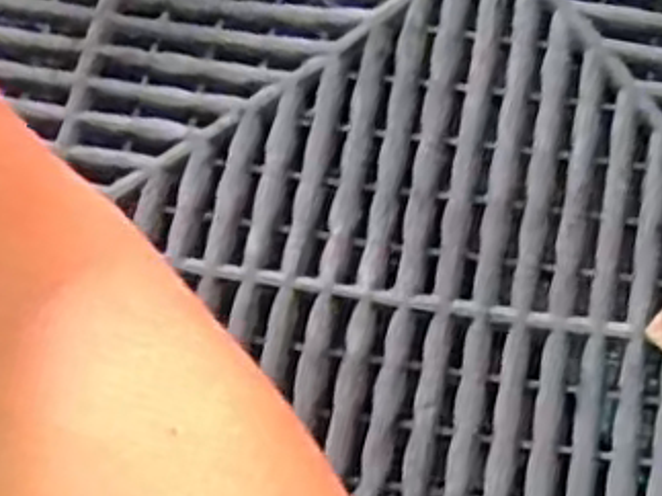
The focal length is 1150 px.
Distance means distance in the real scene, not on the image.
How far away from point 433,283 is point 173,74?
12.4cm

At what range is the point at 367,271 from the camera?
16.16 inches

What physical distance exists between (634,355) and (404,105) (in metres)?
0.122

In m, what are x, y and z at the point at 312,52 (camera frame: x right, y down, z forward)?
(-0.007, -0.072, 0.428)

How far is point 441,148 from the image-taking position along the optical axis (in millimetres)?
412

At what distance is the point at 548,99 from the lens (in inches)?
16.16

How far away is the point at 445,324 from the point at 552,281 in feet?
0.132

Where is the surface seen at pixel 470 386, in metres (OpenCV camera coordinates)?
(0.048, 0.048, 0.397)

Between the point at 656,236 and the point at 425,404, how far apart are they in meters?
0.100

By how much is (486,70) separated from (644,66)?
5.7 cm

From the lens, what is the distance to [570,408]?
39.1 cm

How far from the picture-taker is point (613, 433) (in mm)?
384

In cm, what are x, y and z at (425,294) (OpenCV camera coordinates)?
(3.3, 1.6, 40.5)

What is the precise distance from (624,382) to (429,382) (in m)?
0.067

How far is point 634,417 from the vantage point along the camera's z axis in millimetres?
384

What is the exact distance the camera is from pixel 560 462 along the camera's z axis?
387 mm

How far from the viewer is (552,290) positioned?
0.397m

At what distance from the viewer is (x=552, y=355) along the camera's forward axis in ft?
1.291
